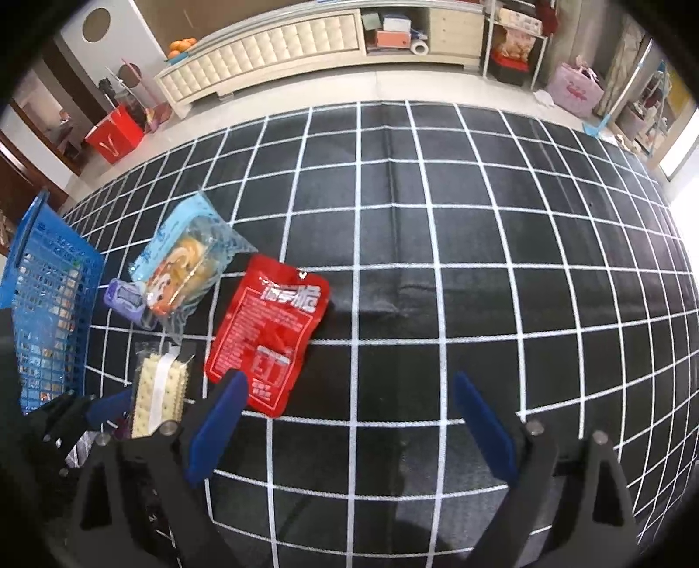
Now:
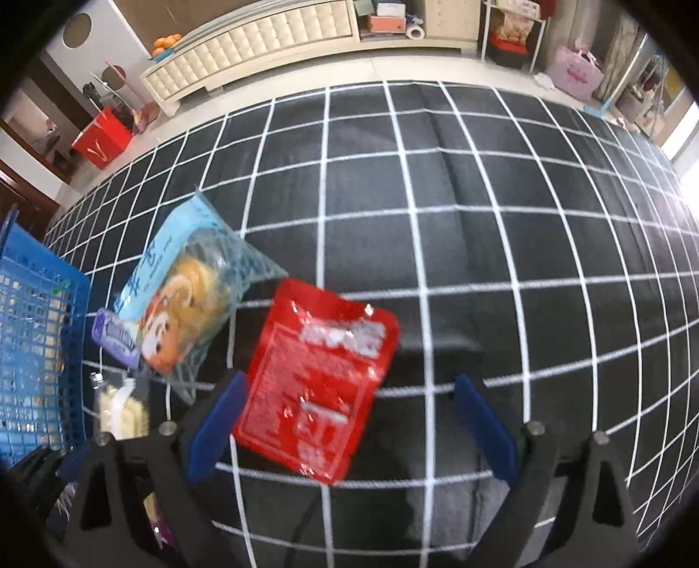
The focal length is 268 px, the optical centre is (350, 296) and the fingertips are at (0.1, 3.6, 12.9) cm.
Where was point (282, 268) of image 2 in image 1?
[254, 247]
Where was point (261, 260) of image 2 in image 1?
[241, 240]
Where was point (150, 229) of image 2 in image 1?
[160, 218]
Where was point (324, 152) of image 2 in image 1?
[299, 163]
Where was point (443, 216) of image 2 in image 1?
[381, 211]
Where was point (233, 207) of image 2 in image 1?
[227, 204]
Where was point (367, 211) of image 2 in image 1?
[324, 208]
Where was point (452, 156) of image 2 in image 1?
[400, 165]
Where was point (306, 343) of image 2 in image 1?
[265, 301]
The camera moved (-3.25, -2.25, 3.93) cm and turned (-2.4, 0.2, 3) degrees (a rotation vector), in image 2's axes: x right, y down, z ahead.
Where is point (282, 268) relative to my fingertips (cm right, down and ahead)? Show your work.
Match in image 1: (254, 247)
Lens distortion: too large to triangulate
Estimated depth: about 14.0 cm
Right of the camera: about -3.7 cm
Down from the camera: about -1.5 cm
Offset = (right, down, depth) - fingertips = (-3.7, -1.5, 14.0) - (0.1, 3.6, 12.9) = (-3.8, -5.1, 1.1) cm
Between the fingers? no
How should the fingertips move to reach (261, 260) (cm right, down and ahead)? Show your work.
Match in image 1: (241, 240)
Lens distortion: too large to triangulate
Estimated depth: about 13.8 cm
Right of the camera: about -4.8 cm
Down from the camera: about -2.0 cm
Offset = (right, down, depth) - fingertips = (-4.8, -2.0, 13.8) - (0.1, 3.6, 12.9) = (-4.9, -5.6, 0.9) cm
Between the fingers? no
